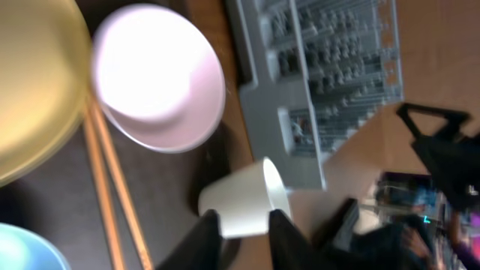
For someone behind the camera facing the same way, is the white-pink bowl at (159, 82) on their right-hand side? No.
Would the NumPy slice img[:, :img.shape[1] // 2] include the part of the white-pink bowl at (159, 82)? Yes.
